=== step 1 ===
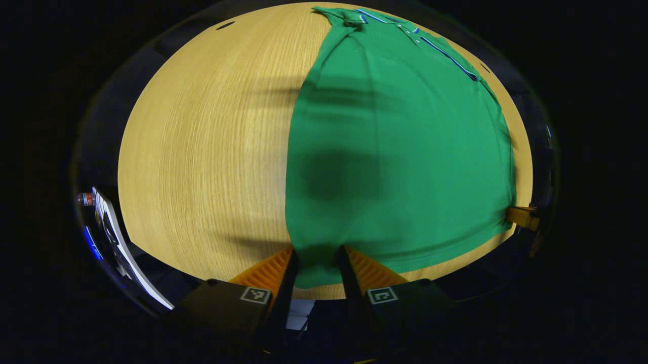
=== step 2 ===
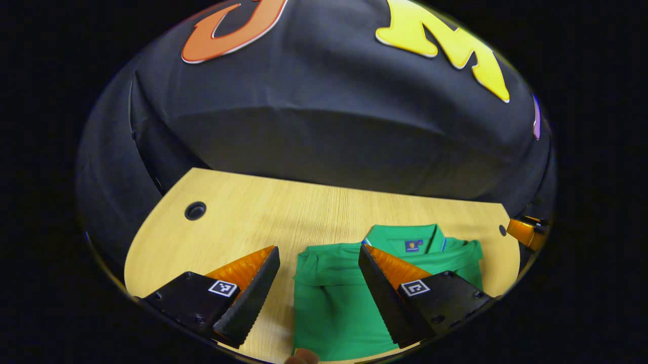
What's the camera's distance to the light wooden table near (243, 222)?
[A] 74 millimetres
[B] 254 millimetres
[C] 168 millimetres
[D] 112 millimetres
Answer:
[B]
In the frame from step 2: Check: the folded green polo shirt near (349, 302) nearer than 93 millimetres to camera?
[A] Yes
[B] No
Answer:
[B]
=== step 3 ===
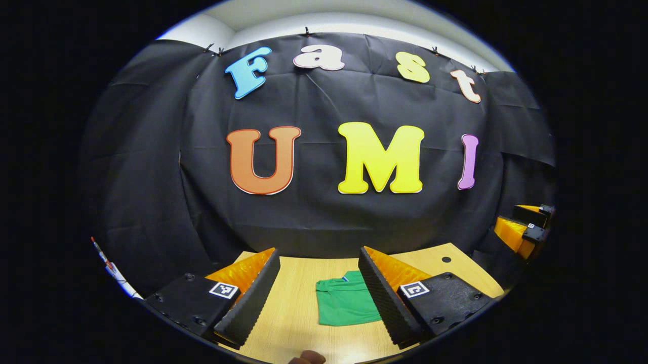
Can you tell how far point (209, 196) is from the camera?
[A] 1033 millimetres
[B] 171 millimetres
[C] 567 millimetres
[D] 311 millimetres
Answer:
[C]
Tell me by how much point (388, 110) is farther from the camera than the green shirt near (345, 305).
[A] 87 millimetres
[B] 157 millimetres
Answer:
[B]
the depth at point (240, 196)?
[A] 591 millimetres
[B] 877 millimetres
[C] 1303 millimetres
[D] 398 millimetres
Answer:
[A]
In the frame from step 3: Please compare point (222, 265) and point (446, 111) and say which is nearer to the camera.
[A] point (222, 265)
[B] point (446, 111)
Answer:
[B]
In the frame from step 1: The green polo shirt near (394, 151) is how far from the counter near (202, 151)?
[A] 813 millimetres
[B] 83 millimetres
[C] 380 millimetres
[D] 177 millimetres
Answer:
[D]
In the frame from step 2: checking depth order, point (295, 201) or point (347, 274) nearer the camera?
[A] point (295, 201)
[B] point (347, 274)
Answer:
[B]
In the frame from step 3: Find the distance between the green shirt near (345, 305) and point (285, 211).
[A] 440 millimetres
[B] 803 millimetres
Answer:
[A]
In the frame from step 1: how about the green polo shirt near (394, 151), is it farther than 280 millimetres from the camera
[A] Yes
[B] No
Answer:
[B]
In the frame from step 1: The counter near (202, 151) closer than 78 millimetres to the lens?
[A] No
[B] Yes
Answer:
[A]
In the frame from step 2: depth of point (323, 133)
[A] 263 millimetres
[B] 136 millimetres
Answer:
[A]
